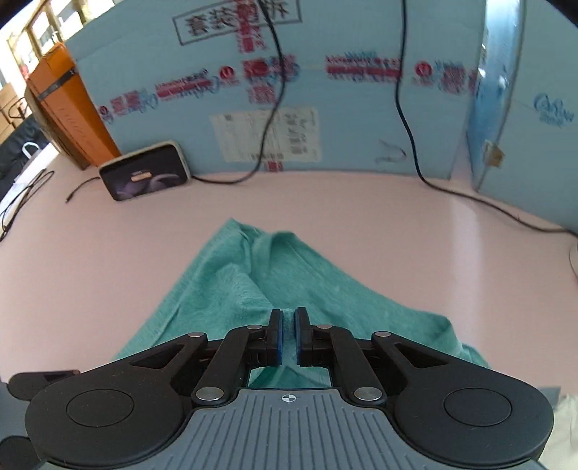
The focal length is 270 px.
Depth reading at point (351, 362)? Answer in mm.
about 71 mm
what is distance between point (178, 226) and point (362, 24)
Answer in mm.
about 280 mm
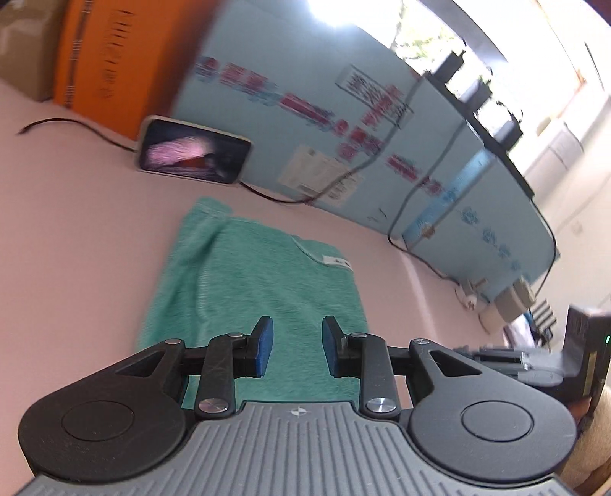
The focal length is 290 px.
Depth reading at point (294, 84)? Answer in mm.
about 313 mm
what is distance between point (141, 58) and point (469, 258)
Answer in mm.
about 733 mm
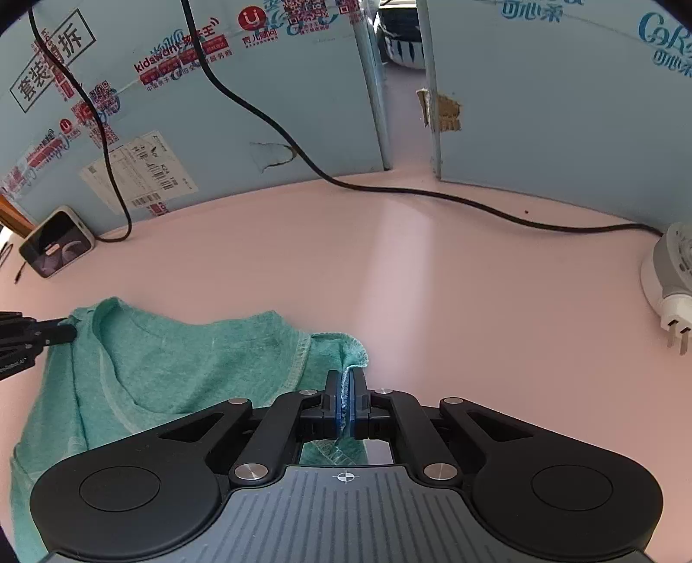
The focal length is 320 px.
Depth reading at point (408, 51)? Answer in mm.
about 286 mm
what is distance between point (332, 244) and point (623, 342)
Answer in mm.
about 204 mm
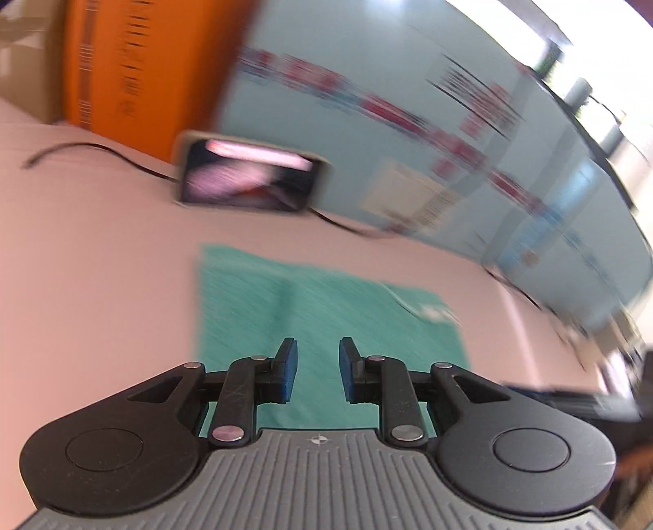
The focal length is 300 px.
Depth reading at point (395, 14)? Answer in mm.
about 193 mm
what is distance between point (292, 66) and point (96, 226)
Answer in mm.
about 215 mm
